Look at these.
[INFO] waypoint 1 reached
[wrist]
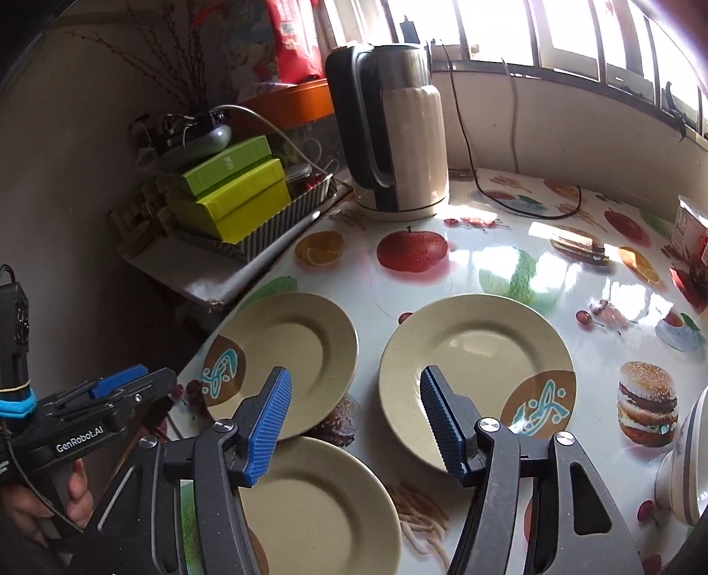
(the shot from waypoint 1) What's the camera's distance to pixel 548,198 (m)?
Around 0.336 m.

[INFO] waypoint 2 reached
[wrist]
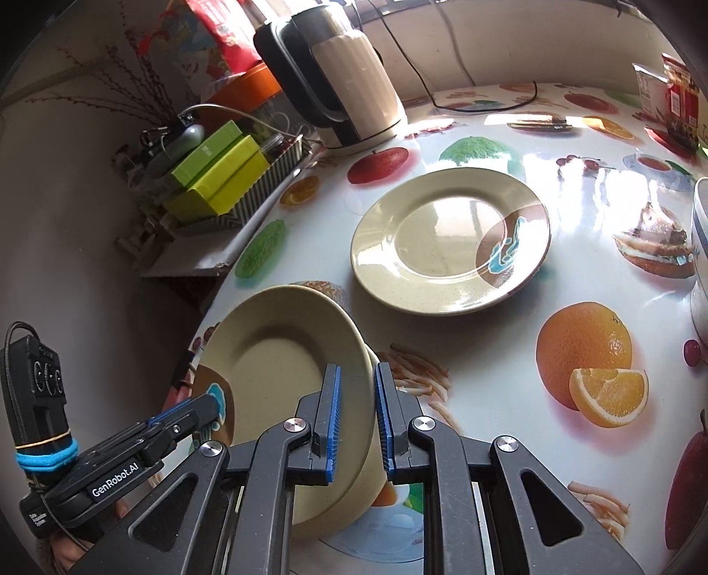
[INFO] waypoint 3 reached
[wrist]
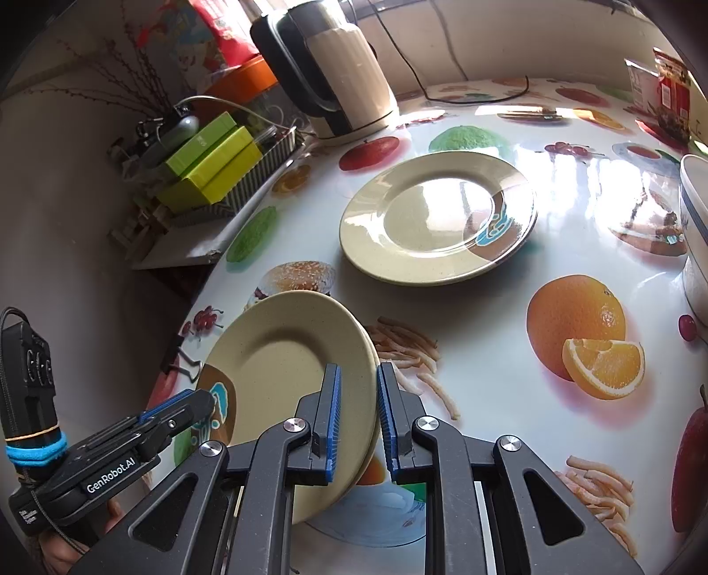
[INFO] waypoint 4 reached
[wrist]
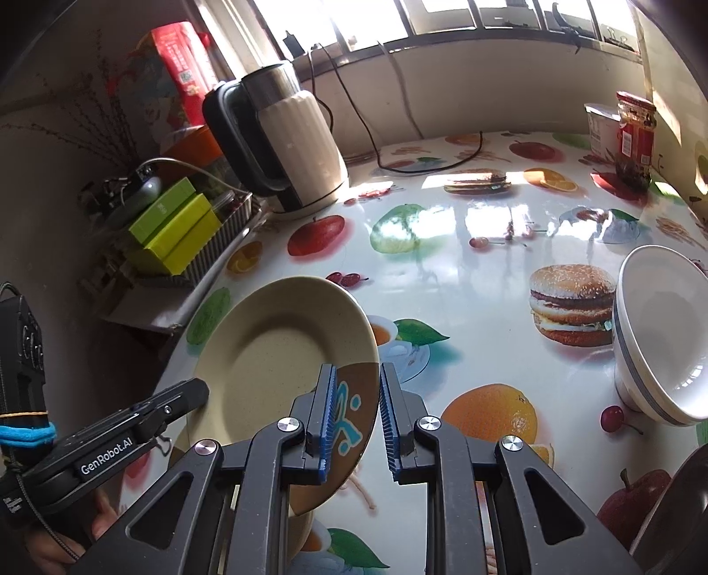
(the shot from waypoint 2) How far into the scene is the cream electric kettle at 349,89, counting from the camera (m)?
0.279 m or so.

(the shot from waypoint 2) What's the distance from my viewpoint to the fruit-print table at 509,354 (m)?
I'd say 0.130 m.

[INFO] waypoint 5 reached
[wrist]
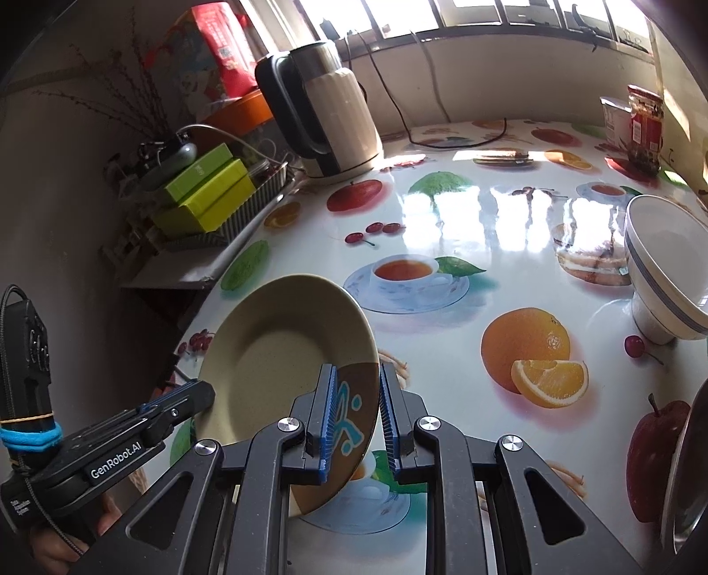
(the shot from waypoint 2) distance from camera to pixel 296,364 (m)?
Around 0.153 m.

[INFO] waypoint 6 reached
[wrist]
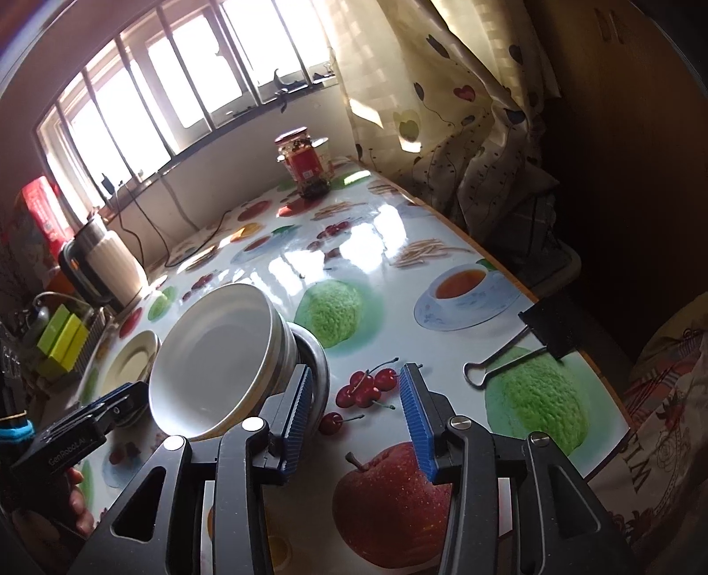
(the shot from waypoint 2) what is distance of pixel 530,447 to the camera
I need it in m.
Maybe 0.098 m.

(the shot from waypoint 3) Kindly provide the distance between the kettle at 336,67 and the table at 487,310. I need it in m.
Looks like 0.350 m.

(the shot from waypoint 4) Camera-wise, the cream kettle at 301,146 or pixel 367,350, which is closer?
Pixel 367,350 is nearer the lens.

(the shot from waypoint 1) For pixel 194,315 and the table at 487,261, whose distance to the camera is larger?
That's pixel 194,315.

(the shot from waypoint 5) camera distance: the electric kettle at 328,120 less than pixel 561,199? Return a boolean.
false

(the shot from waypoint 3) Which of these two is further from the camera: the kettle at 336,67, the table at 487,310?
It's the kettle.

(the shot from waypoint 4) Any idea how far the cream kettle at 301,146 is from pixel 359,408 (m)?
0.345 m

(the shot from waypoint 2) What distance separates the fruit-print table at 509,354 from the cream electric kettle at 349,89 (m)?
It's about 0.353 m.

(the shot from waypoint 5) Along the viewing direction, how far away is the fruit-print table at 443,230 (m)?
Roughly 0.250 m from the viewpoint.

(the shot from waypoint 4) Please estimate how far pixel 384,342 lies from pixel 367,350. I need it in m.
The distance is about 0.090 m.

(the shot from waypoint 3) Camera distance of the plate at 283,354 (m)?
Its depth is about 0.159 m.

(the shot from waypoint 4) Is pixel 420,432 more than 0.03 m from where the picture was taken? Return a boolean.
true

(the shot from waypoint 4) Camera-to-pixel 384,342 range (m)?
Pixel 384,342 sits about 0.208 m away.

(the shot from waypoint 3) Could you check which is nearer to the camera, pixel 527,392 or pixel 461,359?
Pretty sure it's pixel 527,392.

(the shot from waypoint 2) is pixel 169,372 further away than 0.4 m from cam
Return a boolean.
true

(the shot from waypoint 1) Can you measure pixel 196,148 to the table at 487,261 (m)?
I'd say 0.445 m.

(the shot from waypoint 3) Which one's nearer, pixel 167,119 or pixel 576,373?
That would be pixel 576,373.

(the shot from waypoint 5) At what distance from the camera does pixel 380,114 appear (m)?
0.521 m, roughly.

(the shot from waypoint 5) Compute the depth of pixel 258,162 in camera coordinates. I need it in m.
About 0.512 m from the camera.

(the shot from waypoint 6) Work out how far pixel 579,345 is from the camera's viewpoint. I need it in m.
Estimated at 0.148 m.

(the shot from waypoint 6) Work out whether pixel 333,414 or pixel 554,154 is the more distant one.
Pixel 554,154 is deeper.

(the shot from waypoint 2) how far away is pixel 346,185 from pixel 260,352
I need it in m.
Close to 0.226 m.

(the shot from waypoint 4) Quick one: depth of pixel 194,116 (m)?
0.405 m from the camera.

